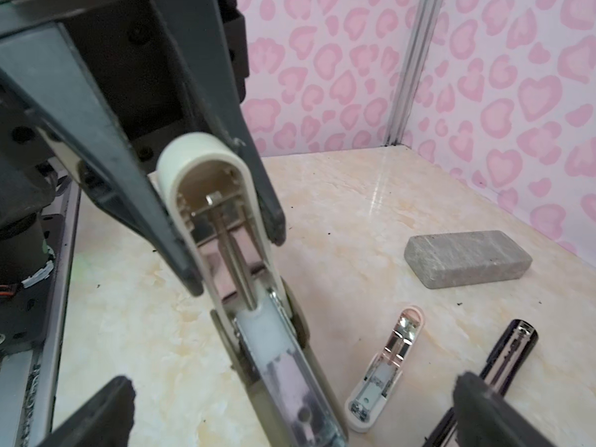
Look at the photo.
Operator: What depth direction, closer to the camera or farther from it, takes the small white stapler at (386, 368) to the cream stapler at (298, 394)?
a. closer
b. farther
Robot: a. closer
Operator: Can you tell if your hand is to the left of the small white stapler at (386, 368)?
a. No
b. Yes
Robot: b. Yes
